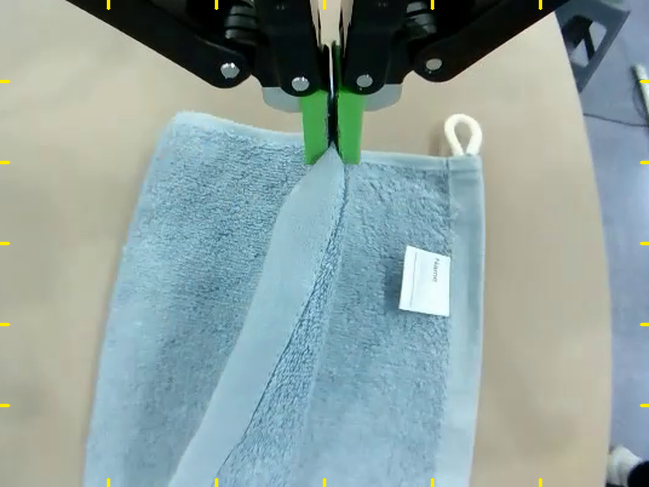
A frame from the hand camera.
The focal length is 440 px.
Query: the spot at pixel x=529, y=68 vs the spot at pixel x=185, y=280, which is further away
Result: the spot at pixel x=529, y=68
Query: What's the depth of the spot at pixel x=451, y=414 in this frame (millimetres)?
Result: 201 mm
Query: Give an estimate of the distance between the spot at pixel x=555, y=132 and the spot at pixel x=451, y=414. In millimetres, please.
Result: 192 mm
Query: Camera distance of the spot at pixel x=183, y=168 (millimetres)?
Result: 228 mm
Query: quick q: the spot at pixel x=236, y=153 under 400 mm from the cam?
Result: yes
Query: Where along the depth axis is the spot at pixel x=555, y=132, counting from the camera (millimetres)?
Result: 259 mm
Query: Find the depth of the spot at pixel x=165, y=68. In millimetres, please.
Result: 247 mm
